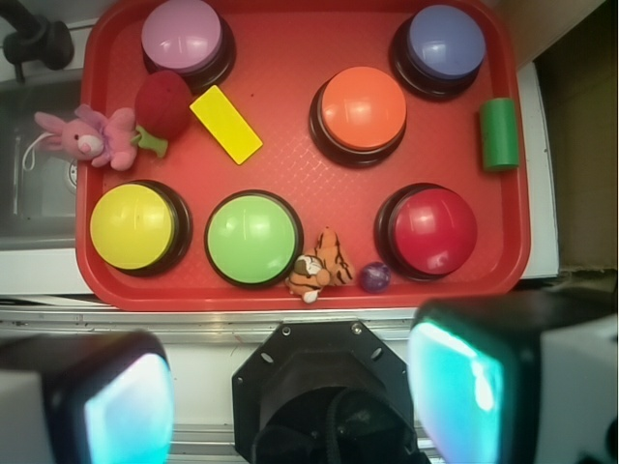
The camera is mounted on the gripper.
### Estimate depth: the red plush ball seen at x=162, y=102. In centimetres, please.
25.5 cm

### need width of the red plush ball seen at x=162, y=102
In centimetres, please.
4.5 cm

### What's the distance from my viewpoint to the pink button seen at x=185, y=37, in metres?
0.261 m

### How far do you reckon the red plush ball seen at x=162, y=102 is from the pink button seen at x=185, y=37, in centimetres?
6.2 cm

